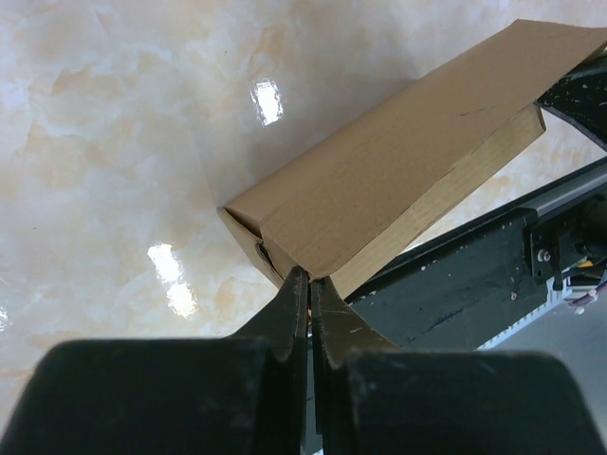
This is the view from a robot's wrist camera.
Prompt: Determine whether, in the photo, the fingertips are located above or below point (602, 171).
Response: In the photo, the fingertips are below point (602, 171).

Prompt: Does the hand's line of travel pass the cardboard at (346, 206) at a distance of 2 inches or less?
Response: Yep.

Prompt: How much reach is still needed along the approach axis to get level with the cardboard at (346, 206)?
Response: The cardboard at (346, 206): 1.9 centimeters.

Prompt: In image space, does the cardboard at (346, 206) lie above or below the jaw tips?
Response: The cardboard at (346, 206) appears above the jaw tips in the image.

